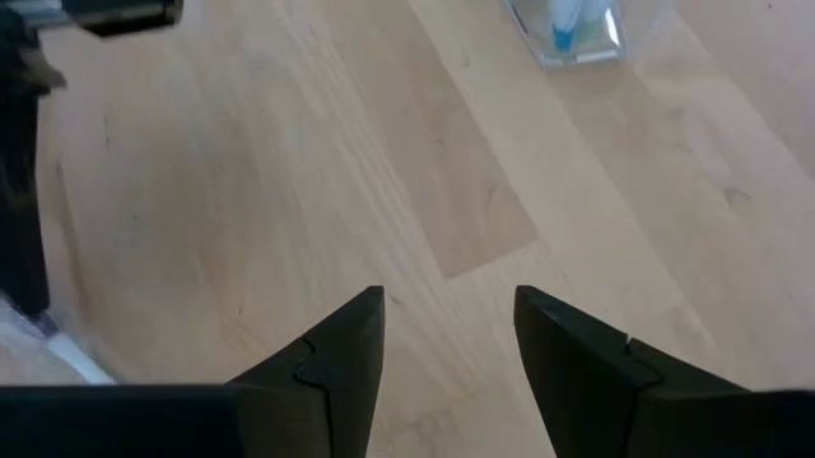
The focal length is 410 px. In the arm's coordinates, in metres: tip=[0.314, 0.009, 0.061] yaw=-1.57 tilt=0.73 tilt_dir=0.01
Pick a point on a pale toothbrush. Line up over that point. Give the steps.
Pale toothbrush: at (562, 26)
Where the gripper would land: (436, 332)
Error right in the picture: about 0.065 m
Error up in the picture: about 0.149 m
Picture right, in the arm's axes = (cos(yaw), sin(yaw)) = (cos(-1.57), sin(-1.57)) = (0.001, -1.000)
Picture up, in the arm's axes = (-sin(yaw), cos(yaw)) = (1.000, 0.001)
Move = error right * picture right + error up * picture up = 0.065 * (0.001, -1.000) + 0.149 * (1.000, 0.001) = (0.149, -0.065) m
New position = tip + move = (0.314, 0.009) + (0.149, -0.065) = (0.463, -0.056) m
Distance to move = sqrt(0.149^2 + (-0.065)^2) = 0.163 m
Lined up before moving (within 0.02 m)? 0.163 >= 0.02, so no
